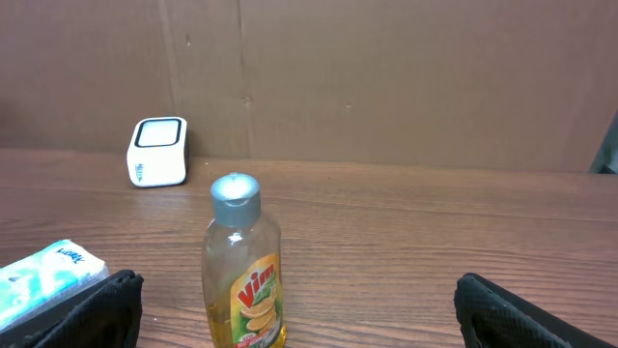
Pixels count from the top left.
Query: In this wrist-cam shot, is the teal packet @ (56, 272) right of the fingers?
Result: No.
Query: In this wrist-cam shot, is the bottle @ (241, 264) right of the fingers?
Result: No.
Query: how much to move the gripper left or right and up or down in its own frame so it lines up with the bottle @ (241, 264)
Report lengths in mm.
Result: Left: 43 mm and down: 69 mm.
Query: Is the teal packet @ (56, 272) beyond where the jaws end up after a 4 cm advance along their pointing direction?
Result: Yes.
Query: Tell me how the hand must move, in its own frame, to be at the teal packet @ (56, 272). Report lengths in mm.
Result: Left: 161 mm, down: 70 mm and forward: 82 mm.
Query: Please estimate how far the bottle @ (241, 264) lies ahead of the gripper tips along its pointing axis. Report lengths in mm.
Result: About 90 mm.
